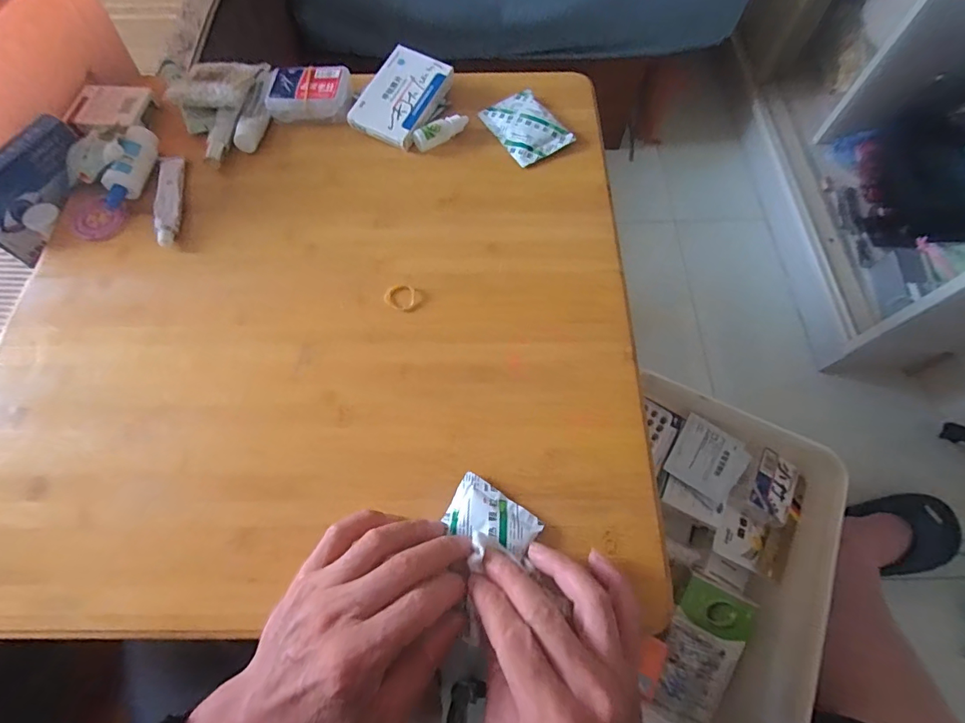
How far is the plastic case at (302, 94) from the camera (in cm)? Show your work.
Edges: (265, 97), (352, 95)
Actual size ≈ 9.7 cm
Size in the image = √((352 - 265)² + (97 - 95)²) = 87 px
Focal length ≈ 450 px
Distance from the camera = focal length · actual size / size in the image = 450 · 9.7 / 87 = 50.2 cm
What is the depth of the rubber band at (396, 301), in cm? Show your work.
Edges: (383, 298), (417, 298)
Actual size ≈ 3.1 cm
Size in the image = 417 - 383 = 34 px
Distance from the camera = focal length · actual size / size in the image = 450 · 3.1 / 34 = 41.0 cm
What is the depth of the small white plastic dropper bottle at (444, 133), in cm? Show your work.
Edges: (413, 145), (468, 117)
Actual size ≈ 6.6 cm
Size in the image = √((468 - 413)² + (145 - 117)²) = 62 px
Distance from the camera = focal length · actual size / size in the image = 450 · 6.6 / 62 = 47.9 cm
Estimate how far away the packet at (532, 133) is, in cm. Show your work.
Edges: (504, 98), (552, 155)
Actual size ≈ 8.2 cm
Size in the image = √((552 - 504)² + (155 - 98)²) = 75 px
Distance from the camera = focal length · actual size / size in the image = 450 · 8.2 / 75 = 49.2 cm
